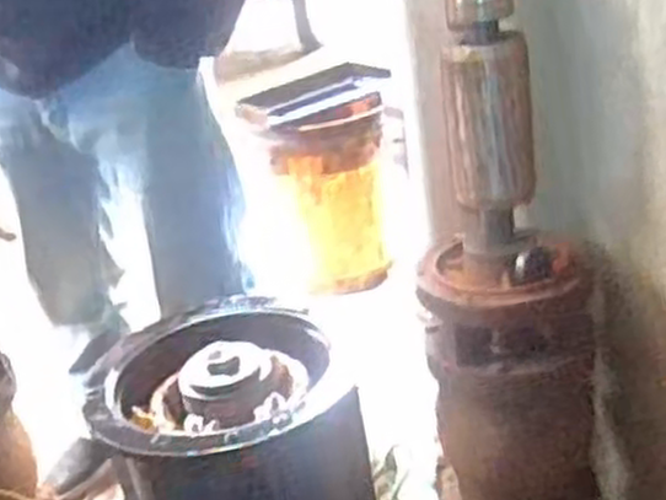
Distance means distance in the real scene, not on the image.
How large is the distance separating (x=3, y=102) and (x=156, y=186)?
0.234m

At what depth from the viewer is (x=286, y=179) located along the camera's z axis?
1.924m

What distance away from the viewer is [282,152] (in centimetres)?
189.8

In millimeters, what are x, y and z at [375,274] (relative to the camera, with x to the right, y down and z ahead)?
(90, 52, 2059)

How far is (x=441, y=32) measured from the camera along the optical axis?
121.0cm

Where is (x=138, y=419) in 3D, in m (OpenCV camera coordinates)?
(-0.124, 0.108, 0.622)

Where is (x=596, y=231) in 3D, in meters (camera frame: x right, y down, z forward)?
(0.340, -0.024, 1.252)

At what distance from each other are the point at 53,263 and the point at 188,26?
0.471 m

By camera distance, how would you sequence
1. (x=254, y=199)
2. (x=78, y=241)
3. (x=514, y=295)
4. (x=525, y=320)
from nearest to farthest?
(x=514, y=295) → (x=525, y=320) → (x=78, y=241) → (x=254, y=199)

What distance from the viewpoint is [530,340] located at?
47.74 inches

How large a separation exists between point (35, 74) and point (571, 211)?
2.331ft

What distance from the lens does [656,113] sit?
105.6cm

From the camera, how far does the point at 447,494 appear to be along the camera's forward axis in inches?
52.85

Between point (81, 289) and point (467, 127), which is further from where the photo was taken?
point (81, 289)

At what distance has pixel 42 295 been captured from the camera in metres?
1.460

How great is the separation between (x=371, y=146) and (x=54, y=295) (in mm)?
719

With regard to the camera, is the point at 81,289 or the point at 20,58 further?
the point at 81,289

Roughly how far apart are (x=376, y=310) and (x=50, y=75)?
1.038 m

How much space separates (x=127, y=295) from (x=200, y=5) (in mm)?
592

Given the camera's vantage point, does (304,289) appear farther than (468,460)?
Yes

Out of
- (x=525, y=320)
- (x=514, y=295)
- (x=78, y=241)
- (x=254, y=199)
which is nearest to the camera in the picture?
(x=514, y=295)

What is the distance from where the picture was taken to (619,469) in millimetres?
1297

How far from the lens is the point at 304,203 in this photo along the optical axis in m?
1.949
